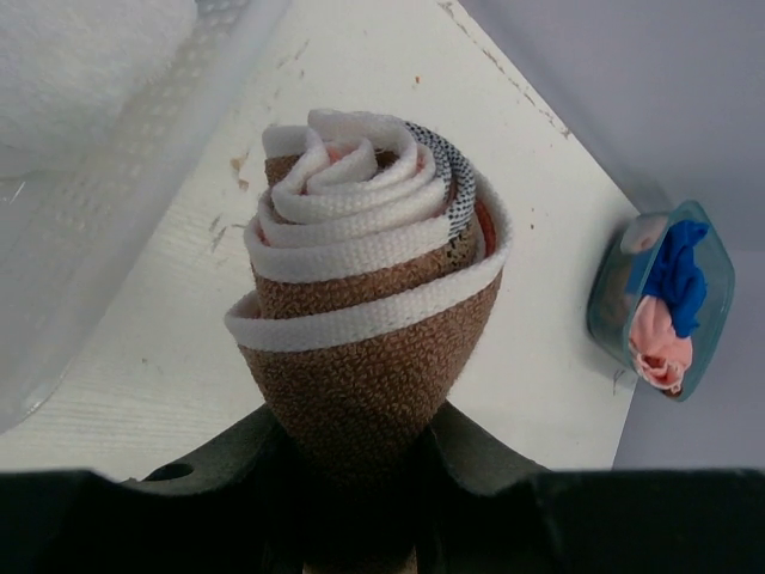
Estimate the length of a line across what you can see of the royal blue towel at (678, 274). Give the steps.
Real size ≈ 13.4 cm
Edges: (669, 313), (691, 221)
Apparent size = √((691 − 669)² + (313 − 221)²) = 95 px
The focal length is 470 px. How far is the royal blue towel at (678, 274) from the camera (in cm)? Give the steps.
Depth = focal length × real size ÷ apparent size = 470 × 13.4 ÷ 95 = 66.3 cm
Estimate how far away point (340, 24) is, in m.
0.349
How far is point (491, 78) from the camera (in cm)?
46.5
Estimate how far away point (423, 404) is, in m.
0.094
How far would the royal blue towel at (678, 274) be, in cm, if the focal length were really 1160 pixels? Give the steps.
Depth = focal length × real size ÷ apparent size = 1160 × 13.4 ÷ 95 = 163.6 cm
